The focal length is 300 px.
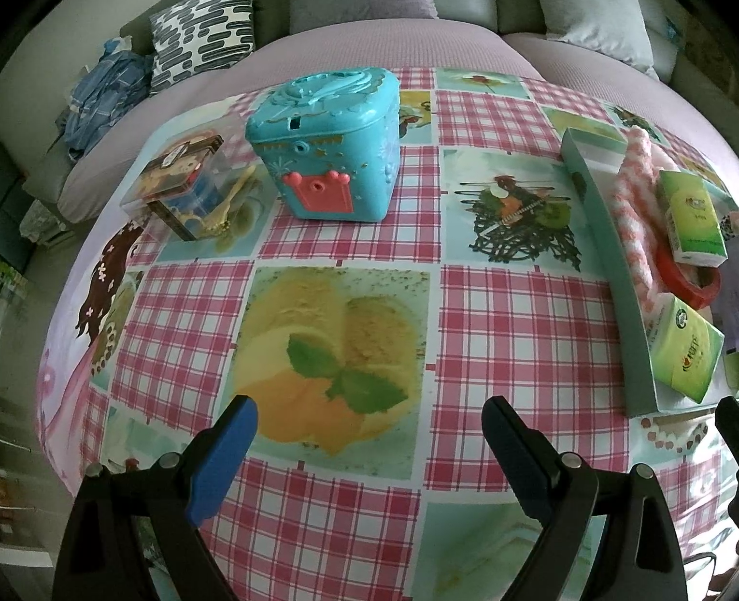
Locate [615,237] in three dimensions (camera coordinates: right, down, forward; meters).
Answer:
(0.152, -0.042, 0.133)

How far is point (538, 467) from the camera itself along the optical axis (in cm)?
6.3

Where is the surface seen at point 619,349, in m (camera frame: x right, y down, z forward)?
(0.153, 0.027, 0.131)

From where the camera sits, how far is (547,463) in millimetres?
63

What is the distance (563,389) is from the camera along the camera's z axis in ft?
0.43

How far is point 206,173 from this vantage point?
196 mm

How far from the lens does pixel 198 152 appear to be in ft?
0.60

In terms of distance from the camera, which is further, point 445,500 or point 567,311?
point 567,311

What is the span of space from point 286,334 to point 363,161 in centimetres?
10.6

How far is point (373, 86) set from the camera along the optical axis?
130mm

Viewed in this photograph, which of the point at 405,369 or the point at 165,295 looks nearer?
the point at 405,369

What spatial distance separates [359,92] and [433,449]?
185 millimetres

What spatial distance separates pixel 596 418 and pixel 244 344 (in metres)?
0.21

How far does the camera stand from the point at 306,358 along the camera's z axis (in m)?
0.16

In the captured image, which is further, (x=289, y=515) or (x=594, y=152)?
(x=594, y=152)

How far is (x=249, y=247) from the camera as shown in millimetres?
205

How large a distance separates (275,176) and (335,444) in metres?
0.16
